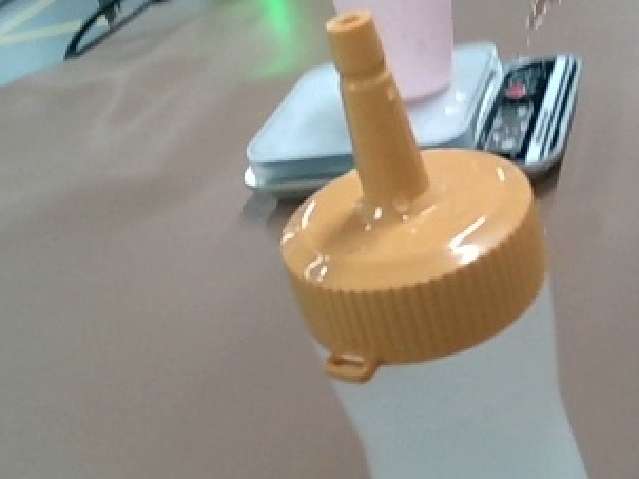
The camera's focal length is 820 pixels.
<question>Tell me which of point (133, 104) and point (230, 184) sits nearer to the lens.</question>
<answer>point (230, 184)</answer>
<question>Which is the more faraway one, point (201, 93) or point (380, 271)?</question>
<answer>point (201, 93)</answer>
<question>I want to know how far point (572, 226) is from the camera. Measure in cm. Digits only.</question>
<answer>41.6</answer>
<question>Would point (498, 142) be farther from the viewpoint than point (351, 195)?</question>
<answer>Yes.</answer>
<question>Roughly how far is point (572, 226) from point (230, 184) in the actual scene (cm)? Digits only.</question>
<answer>25.4</answer>
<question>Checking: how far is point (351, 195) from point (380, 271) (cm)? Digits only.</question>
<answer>2.7</answer>
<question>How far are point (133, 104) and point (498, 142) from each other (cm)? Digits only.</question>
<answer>42.6</answer>
